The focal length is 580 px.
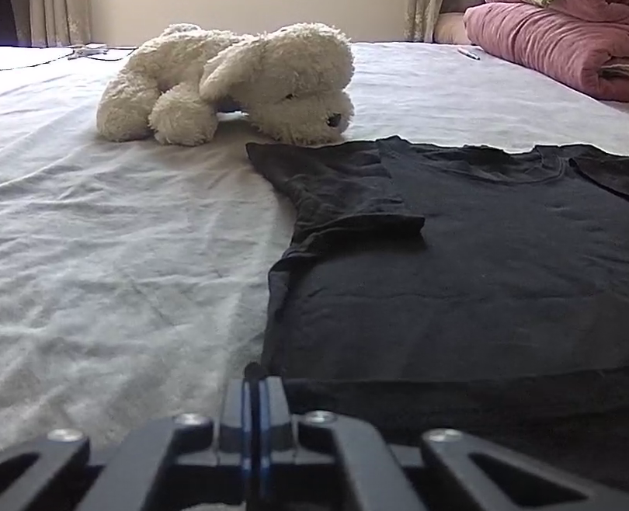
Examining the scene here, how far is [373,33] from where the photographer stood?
95.90 inches

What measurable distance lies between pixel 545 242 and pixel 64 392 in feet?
0.978

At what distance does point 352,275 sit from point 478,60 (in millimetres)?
1127

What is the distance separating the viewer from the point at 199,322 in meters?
0.265

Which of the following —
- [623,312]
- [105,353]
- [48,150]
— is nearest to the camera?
[105,353]

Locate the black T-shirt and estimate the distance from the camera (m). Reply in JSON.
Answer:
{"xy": [529, 267], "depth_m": 0.327}

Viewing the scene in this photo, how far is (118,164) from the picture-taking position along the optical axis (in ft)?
1.587

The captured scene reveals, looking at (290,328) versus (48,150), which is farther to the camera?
(48,150)

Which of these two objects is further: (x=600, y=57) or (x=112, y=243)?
(x=600, y=57)

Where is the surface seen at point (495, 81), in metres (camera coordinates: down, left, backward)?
(-0.310, -0.331, -0.981)

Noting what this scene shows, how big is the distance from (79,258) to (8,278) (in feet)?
0.148

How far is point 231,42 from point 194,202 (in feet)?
0.887

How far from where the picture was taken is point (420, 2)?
2269 millimetres

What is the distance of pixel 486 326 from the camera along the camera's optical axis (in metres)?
0.268

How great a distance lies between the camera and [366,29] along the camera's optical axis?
243.2 centimetres

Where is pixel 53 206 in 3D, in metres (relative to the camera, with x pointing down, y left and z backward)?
(-0.036, 0.189, -0.390)

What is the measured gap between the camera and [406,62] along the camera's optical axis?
1.150m

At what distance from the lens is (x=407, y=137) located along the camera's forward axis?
0.586 meters
